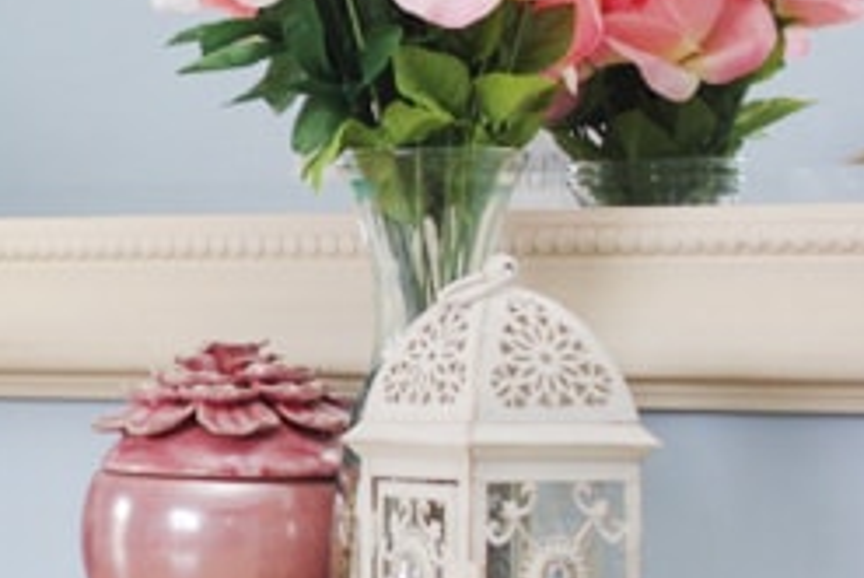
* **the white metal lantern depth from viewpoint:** 2.00 meters
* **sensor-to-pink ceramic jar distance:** 2.16 meters
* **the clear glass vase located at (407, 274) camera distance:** 2.14 meters
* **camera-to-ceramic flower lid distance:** 2.16 meters
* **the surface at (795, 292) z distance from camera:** 2.16 meters
